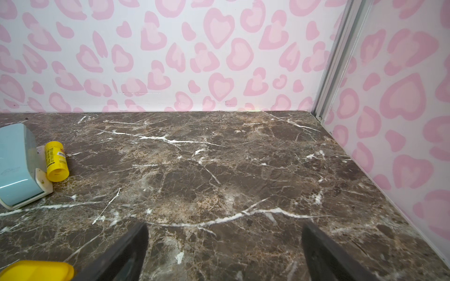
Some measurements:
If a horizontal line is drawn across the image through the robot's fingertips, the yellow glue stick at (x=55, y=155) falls above it.
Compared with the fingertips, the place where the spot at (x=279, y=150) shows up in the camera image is higher.
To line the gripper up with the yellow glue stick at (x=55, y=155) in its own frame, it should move 295 mm left and 56 mm down.
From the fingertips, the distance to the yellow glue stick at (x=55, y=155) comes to 345 mm.
